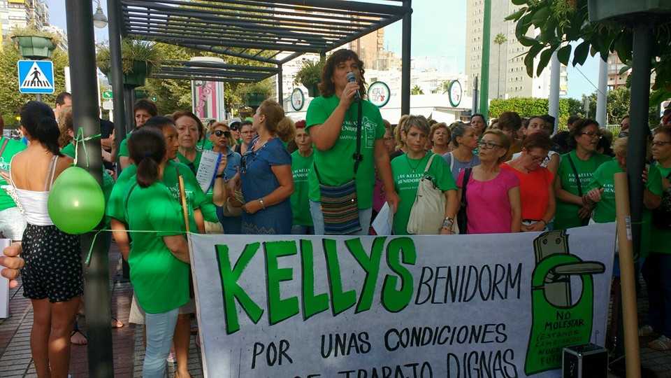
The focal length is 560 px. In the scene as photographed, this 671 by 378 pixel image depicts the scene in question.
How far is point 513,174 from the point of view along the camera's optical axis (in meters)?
4.16

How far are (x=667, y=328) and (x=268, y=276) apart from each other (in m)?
3.49

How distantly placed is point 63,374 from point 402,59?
181 inches

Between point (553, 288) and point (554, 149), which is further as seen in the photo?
point (554, 149)

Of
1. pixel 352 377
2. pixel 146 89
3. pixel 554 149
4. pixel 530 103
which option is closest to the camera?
pixel 352 377

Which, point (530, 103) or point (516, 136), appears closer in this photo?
point (516, 136)

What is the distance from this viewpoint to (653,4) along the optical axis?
339 centimetres

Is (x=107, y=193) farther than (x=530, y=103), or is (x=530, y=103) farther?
(x=530, y=103)

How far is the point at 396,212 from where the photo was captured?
410cm

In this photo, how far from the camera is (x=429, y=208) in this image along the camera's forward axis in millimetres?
4016

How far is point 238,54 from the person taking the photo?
11.0 metres

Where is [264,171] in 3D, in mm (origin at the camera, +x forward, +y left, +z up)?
(4176, 525, 127)

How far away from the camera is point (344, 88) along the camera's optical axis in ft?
11.3

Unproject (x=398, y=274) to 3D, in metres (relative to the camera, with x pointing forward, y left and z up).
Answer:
(3.14, -0.35, -0.47)

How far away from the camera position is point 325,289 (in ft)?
9.91

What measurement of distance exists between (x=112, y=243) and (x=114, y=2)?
4231mm

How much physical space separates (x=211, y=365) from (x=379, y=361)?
0.91 metres

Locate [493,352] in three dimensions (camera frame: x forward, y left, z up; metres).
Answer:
(3.32, -0.93, -0.96)

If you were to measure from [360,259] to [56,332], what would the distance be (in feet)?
6.28

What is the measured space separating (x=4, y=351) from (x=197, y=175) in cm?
233

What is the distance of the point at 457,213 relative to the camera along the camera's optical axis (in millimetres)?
4293

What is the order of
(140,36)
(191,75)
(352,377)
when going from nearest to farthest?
1. (352,377)
2. (140,36)
3. (191,75)

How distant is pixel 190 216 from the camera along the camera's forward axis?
328 centimetres
